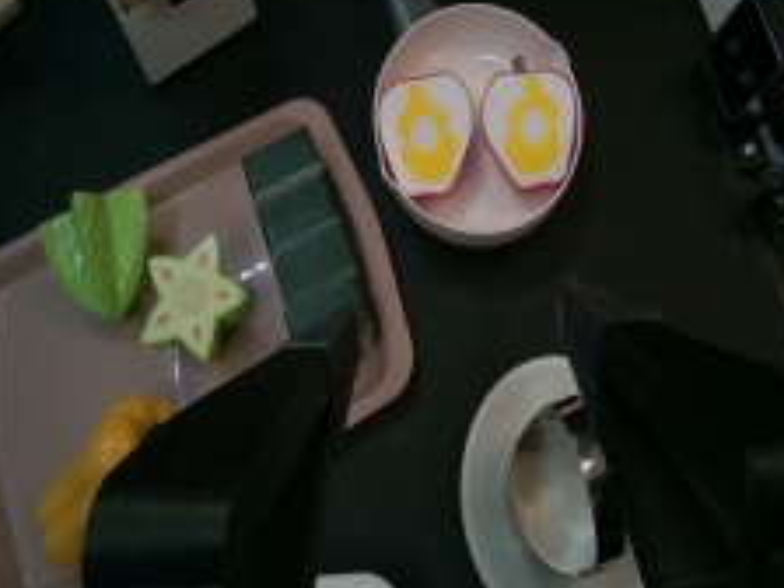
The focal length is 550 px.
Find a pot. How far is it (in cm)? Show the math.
Pixel: (470, 43)
Opposite edges: (381, 74), (565, 53)
Size in the image = √((565 - 381)² + (74 - 53)²) = 185 px
Real size ≈ 11.4 cm
Distance from the camera = focal length · real size / size in the image = 550 · 11.4 / 185 = 33.9 cm
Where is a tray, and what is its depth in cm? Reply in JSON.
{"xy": [57, 365], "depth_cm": 31.1}
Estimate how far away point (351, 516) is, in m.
0.292
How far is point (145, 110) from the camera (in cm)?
36.1
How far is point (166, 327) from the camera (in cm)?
29.4
